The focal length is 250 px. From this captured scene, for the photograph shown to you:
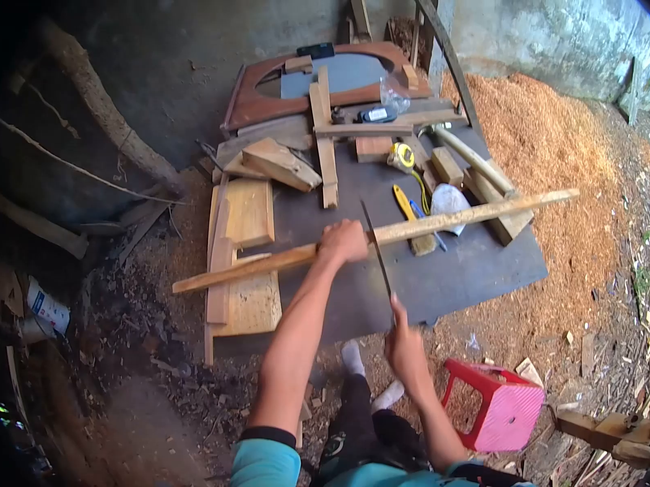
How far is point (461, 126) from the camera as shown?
24.00 inches

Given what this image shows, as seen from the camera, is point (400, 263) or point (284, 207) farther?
point (284, 207)

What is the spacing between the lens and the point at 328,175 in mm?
567

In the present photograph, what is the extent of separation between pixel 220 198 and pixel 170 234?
3.943 feet

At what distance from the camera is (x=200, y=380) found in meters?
1.179

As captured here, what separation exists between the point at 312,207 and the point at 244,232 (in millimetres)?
166

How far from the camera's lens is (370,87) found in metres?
0.711

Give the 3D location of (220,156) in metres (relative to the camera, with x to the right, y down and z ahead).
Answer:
(-0.337, -0.279, 0.717)

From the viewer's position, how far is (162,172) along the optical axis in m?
1.189

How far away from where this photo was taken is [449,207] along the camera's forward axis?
0.501 m

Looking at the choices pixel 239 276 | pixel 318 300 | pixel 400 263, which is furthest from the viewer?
pixel 400 263

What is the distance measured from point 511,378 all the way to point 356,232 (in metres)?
1.109

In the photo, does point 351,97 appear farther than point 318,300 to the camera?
Yes

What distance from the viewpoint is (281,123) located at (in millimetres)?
701

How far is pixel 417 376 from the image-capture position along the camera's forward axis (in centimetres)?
31.6

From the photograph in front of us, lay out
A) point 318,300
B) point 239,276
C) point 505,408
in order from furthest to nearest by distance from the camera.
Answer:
point 505,408, point 239,276, point 318,300

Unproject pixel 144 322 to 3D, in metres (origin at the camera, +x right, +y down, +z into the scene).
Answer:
(-1.286, 0.536, 1.355)

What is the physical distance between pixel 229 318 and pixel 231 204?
0.273 metres

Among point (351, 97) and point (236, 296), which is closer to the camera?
point (236, 296)

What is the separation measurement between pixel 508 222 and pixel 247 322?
0.594 metres

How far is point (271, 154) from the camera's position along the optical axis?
1.800ft

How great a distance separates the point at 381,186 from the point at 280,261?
29.6 cm

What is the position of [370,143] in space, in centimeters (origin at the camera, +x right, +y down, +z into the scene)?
(11.2, -25.6, 59.0)
